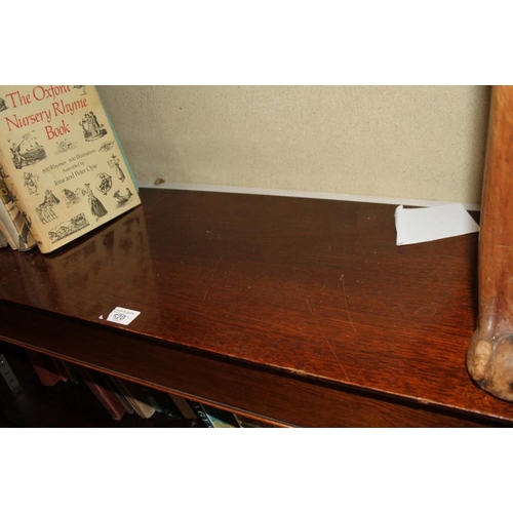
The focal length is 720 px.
the white paper scrap at x=432, y=223 distance from viewpoint (metres) ... 1.145
